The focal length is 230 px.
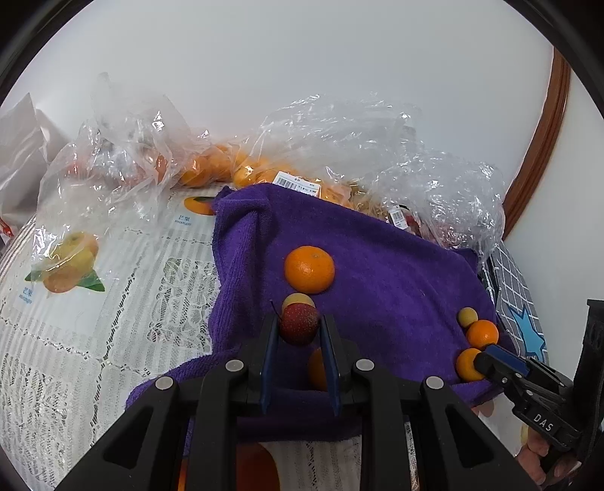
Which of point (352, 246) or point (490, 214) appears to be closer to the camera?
point (352, 246)

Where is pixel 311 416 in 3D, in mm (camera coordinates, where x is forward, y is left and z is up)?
(94, -6, -74)

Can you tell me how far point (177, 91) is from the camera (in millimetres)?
250

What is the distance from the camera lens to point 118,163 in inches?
6.27

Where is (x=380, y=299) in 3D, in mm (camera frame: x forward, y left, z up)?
(214, -80, -37)

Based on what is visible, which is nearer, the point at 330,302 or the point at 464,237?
the point at 330,302

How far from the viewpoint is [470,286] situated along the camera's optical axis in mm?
278

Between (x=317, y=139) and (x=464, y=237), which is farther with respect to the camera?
(x=464, y=237)

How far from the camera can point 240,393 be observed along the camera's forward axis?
7.0cm

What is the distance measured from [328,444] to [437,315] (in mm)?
190

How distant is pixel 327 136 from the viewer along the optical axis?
304 mm

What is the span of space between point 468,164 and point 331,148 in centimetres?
21.3

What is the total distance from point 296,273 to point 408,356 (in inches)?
4.77

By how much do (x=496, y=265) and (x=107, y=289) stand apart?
52.7 cm

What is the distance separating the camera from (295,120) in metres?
0.28

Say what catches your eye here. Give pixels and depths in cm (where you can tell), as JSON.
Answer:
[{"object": "small red fruit", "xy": [299, 324], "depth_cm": 11.3}, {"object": "small orange", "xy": [316, 368], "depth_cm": 11.9}, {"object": "yellow fruit", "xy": [298, 300]}, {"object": "purple towel", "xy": [396, 272], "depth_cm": 26.0}, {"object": "large orange", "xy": [310, 269], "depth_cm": 17.3}]

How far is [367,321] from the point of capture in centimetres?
18.7

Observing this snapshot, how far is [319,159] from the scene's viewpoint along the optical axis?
1.006 ft
